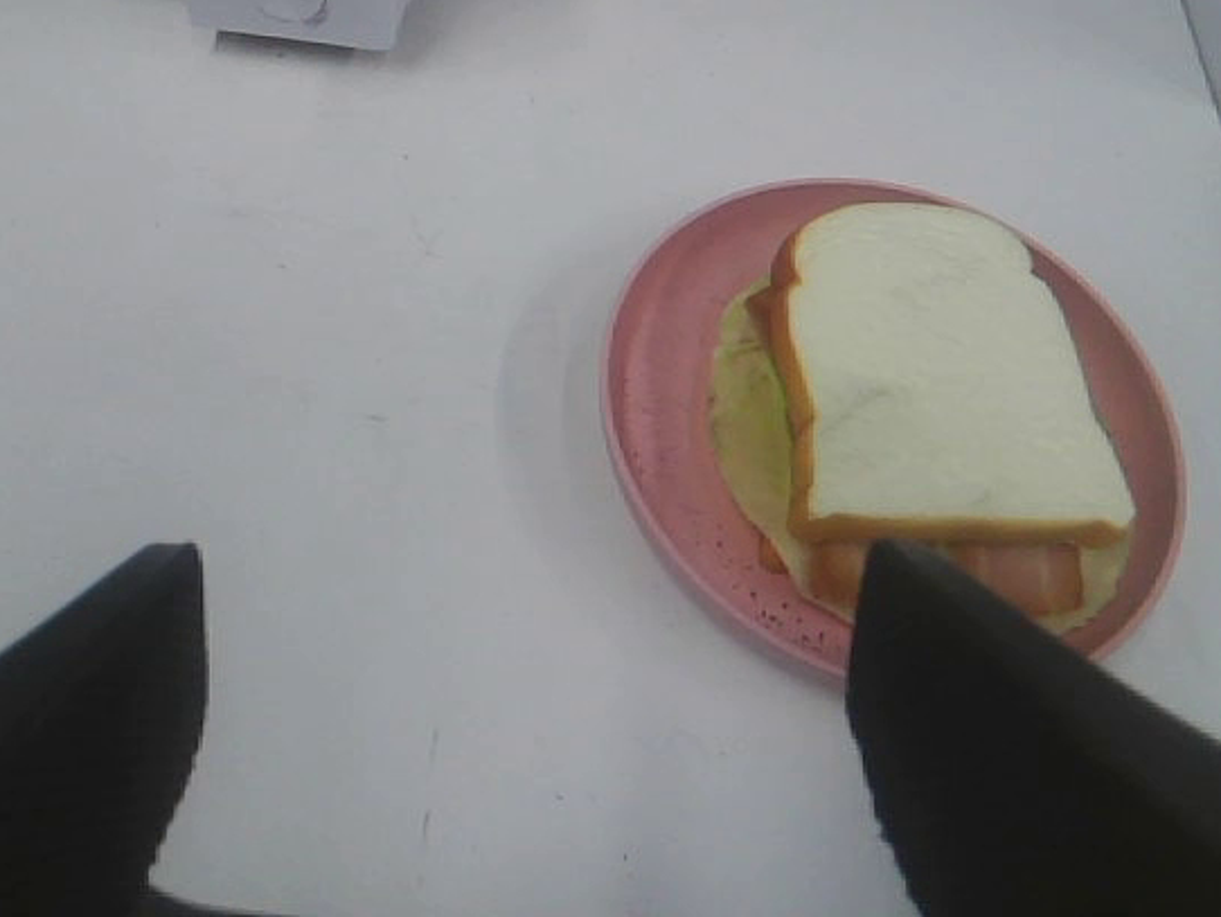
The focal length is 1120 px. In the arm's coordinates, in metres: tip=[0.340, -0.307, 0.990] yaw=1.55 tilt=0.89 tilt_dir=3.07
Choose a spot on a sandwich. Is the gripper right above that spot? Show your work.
Sandwich: pixel (902, 397)
Spot straight below the gripper: (464, 864)
Offset right in the picture ~ 0.144 m
Offset up in the picture ~ 0.141 m
Picture right, in the arm's axes = (cos(yaw), sin(yaw)) = (cos(1.55), sin(1.55)) = (0.021, 1.000)
Picture up, in the arm's axes = (-sin(yaw), cos(yaw)) = (-1.000, 0.021)
Move = offset right * picture right + offset up * picture up = 0.144 * (0.021, 1.000) + 0.141 * (-1.000, 0.021) = (-0.138, 0.147) m
Target = tip + move = (0.340, -0.307) + (-0.138, 0.147) = (0.202, -0.160) m
Distance to move = sqrt((-0.138)**2 + 0.147**2) = 0.202 m
Lined up (within 0.02 m)? 0.202 >= 0.02, so no
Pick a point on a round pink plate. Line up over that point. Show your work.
Round pink plate: pixel (722, 251)
Spot straight below the gripper: (464, 864)
Offset right in the picture ~ 0.098 m
Offset up in the picture ~ 0.224 m
Picture right, in the arm's axes = (cos(yaw), sin(yaw)) = (cos(1.55), sin(1.55)) = (0.021, 1.000)
Picture up, in the arm's axes = (-sin(yaw), cos(yaw)) = (-1.000, 0.021)
Move = offset right * picture right + offset up * picture up = 0.098 * (0.021, 1.000) + 0.224 * (-1.000, 0.021) = (-0.222, 0.103) m
Target = tip + move = (0.340, -0.307) + (-0.222, 0.103) = (0.118, -0.204) m
Distance to move = sqrt((-0.222)**2 + 0.103**2) = 0.245 m
Lined up before moving (within 0.02 m)? 0.245 >= 0.02, so no
